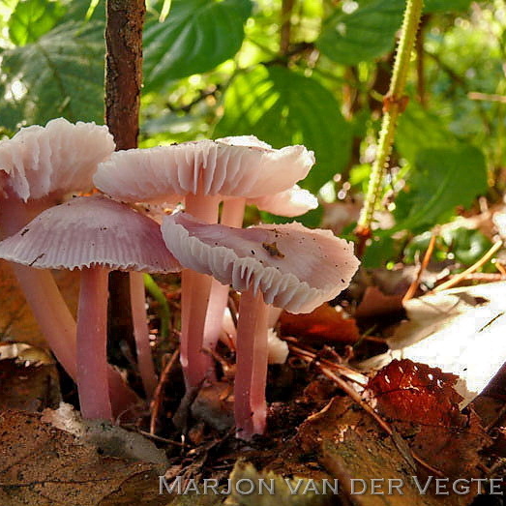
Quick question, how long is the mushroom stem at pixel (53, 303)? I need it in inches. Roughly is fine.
~2 in
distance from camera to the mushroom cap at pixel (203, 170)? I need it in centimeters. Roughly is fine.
~14 cm
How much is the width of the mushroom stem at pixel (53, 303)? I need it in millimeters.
~7 mm
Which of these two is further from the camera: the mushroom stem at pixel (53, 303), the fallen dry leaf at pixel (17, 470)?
the mushroom stem
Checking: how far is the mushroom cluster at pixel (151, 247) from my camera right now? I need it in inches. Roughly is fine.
~6 in
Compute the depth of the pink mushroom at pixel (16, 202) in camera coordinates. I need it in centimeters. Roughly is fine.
~15 cm
